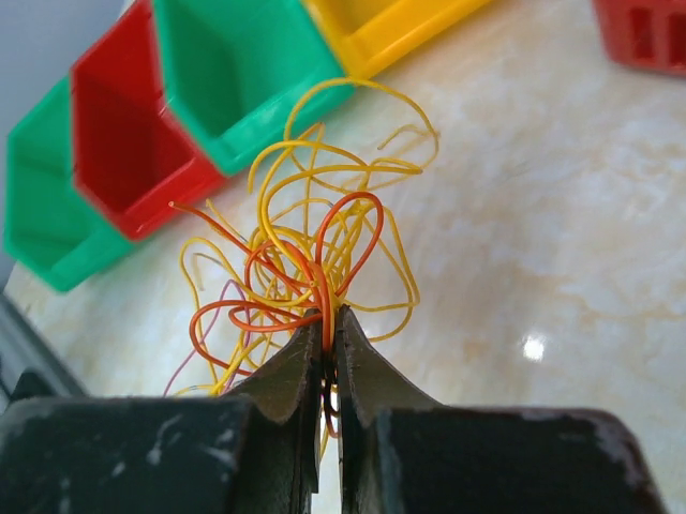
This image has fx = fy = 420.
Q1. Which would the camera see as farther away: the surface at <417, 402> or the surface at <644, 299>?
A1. the surface at <644, 299>

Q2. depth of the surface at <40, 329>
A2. around 48.5 centimeters

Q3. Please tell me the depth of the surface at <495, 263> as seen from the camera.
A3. around 23.8 centimeters

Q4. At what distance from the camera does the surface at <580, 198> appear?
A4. around 22.2 centimeters

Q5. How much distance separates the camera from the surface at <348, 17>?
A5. around 33.0 centimeters

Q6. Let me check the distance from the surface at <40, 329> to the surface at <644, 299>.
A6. around 57.8 centimeters

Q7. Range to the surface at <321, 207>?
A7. around 31.0 centimeters

